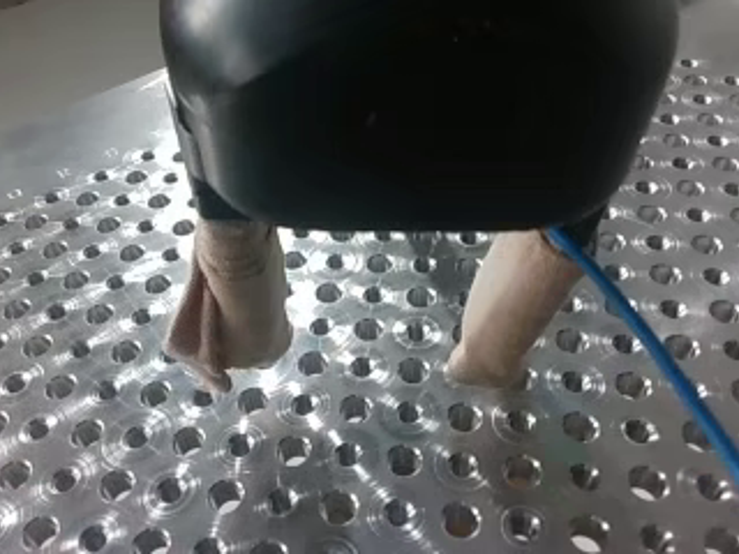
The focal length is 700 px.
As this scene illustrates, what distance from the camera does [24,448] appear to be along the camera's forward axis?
182mm

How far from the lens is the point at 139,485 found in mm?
172

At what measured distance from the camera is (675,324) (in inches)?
7.85

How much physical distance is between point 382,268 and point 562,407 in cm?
7.2

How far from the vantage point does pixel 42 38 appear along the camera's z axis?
6.901 feet

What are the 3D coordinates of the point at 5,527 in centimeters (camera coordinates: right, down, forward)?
(-8.9, 6.1, 16.6)

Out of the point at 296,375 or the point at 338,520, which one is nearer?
the point at 338,520

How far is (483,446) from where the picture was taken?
175mm

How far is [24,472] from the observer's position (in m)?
0.179

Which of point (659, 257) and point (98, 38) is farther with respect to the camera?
point (98, 38)

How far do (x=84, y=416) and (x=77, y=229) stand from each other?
0.085 m

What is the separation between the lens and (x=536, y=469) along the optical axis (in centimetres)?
17.0

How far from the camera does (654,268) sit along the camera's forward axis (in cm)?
21.7

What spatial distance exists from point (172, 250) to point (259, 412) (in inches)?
3.09

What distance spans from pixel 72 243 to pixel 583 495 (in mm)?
183

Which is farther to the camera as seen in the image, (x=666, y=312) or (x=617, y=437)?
(x=666, y=312)

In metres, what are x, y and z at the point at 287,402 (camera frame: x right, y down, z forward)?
(-0.022, 0.034, 0.188)

